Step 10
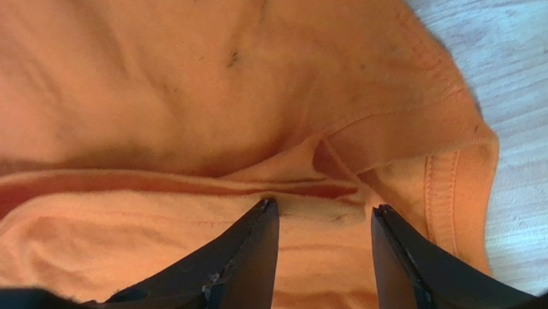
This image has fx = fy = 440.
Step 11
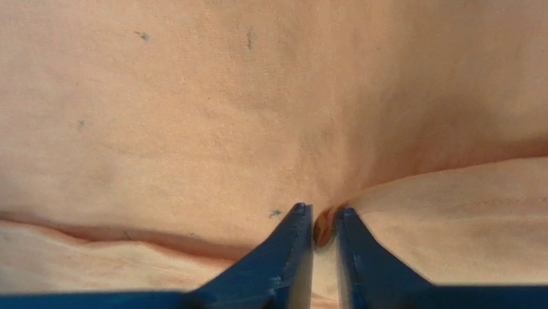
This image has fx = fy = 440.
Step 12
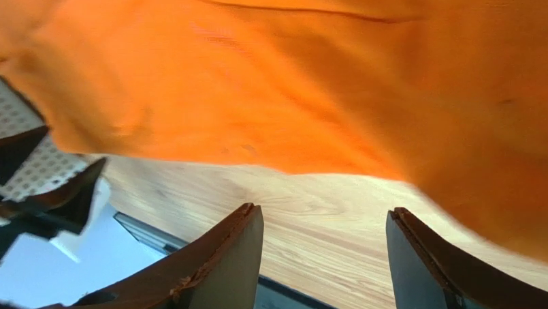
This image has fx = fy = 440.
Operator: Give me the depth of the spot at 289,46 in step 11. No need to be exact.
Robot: 0.15 m
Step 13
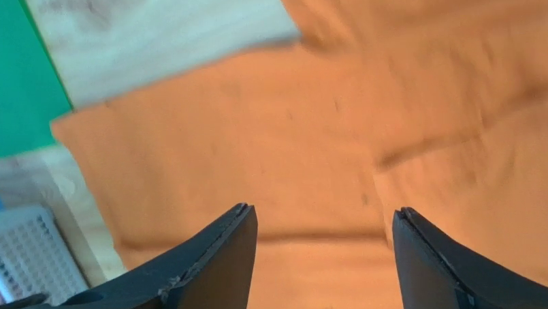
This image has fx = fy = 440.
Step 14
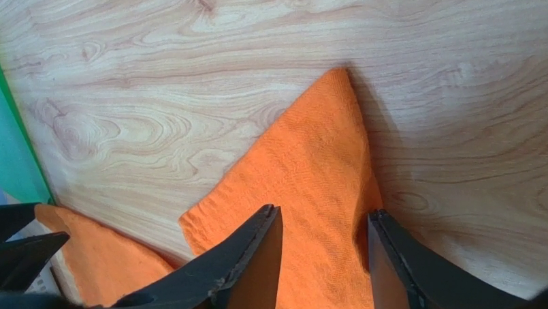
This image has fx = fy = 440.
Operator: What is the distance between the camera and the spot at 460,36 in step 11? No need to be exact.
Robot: 0.13 m
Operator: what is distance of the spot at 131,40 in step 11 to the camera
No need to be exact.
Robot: 0.18 m
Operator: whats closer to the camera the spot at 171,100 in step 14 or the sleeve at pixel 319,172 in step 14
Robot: the sleeve at pixel 319,172 in step 14
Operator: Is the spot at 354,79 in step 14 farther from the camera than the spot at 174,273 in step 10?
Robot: yes
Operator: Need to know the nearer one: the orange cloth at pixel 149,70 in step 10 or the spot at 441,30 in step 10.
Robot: the spot at 441,30 in step 10
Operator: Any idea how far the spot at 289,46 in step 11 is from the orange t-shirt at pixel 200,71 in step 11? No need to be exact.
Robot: 0.04 m
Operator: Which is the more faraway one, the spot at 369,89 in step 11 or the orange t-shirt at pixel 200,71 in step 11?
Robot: the orange t-shirt at pixel 200,71 in step 11
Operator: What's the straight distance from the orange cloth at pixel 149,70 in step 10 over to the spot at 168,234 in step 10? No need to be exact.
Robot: 0.07 m
